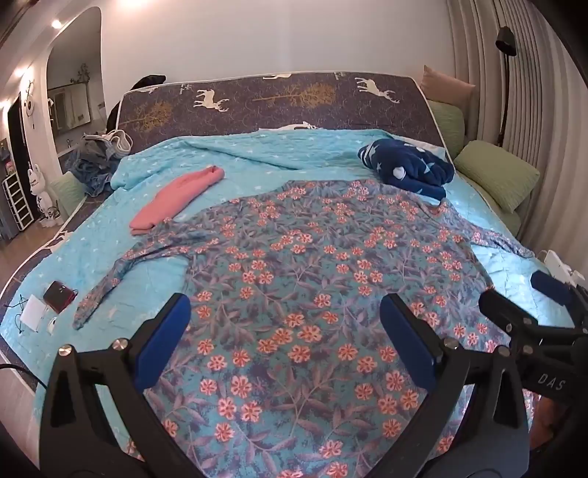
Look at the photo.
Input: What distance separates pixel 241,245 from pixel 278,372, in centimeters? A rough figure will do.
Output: 20 centimeters
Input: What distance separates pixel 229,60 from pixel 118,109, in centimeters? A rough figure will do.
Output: 79 centimeters
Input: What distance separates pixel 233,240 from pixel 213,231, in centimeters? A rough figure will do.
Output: 5 centimeters
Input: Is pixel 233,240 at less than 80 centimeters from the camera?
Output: yes
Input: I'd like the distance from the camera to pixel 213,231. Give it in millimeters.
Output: 372 millimeters
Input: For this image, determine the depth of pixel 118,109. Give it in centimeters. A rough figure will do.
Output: 100 centimeters
